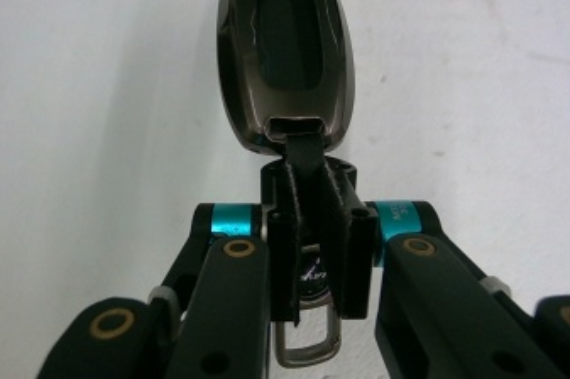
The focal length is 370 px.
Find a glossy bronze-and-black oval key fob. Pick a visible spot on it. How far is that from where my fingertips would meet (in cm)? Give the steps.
Where the fingertips would meet: pixel (296, 197), depth ≈ 11.2 cm
Glossy bronze-and-black oval key fob: pixel (283, 36), depth ≈ 10.8 cm
Ahead = object depth - fingertip depth = 10.8 - 11.2 = -0.4 cm
Right of the fingertips ≈ -0.4 cm
Down from the fingertips ≈ -4.7 cm
Distance = sqrt(ahead^2 + right^2 + down^2) = sqrt((-0.4)^2 + (-0.4)^2 + (-4.7)^2) = 4.7 cm
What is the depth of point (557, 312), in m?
0.056
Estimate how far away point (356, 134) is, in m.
0.170
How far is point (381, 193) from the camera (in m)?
0.165
